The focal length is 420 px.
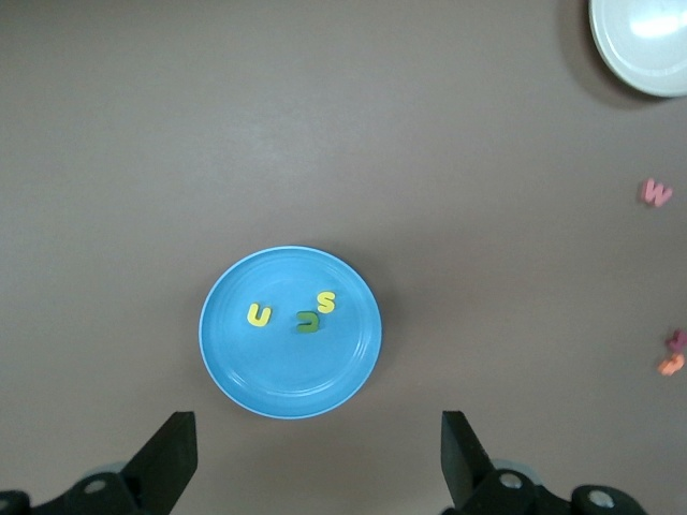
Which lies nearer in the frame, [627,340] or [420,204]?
[420,204]

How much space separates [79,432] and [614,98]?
726mm

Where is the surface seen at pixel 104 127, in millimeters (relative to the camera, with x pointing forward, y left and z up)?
(426, 250, 140)

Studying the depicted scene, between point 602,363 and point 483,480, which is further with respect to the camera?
point 602,363

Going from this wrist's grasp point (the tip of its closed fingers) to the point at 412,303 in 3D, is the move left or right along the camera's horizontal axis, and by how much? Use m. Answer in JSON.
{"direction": "right", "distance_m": 0.088}

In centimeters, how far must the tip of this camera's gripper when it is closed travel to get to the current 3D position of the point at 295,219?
31.9

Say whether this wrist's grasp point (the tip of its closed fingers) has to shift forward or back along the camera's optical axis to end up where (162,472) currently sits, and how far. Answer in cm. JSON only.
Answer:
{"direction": "back", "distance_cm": 4.2}

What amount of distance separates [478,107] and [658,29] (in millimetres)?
220

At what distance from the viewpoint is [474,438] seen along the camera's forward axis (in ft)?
0.42

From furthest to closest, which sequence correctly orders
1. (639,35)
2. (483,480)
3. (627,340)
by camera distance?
(627,340) → (639,35) → (483,480)

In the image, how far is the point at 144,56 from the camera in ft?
1.38

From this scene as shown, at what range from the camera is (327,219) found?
1.521 feet

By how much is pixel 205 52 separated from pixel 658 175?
53.5 cm

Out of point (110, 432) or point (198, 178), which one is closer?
point (198, 178)

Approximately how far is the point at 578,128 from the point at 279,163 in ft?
1.13

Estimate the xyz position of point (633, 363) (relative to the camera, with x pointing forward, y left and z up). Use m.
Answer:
(0.532, -0.370, -0.130)

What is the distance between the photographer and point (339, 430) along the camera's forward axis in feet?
1.66

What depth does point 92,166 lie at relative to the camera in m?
0.43

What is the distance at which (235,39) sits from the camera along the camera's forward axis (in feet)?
1.40

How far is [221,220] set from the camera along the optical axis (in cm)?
45.3

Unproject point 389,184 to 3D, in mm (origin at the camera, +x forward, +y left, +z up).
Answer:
(464, -47, 87)

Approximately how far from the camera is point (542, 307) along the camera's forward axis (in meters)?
0.51

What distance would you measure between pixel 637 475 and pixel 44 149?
2.708 feet

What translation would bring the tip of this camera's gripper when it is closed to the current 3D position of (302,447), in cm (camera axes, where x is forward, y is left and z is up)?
(34.1, 4.4, -16.4)

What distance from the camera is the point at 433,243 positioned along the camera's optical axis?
48.0cm

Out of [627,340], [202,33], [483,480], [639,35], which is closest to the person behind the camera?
[483,480]
